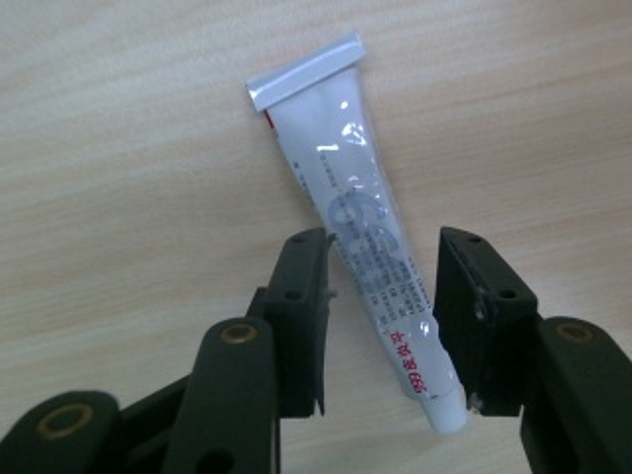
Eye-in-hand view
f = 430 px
[request] What is the distance between the camera and the point at (x=164, y=275)?
[reply] approximately 14.3 cm
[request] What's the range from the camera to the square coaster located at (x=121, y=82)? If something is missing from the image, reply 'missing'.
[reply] missing
[request] Give a pixel on the white tube, and its distance along the optical axis in centimeters. If something is missing from the image, reply 'missing'.
[reply] (x=370, y=239), 13.0 cm
[request] Can you tell how far the point at (x=457, y=232) is from the camera?
[reply] approximately 9.9 cm
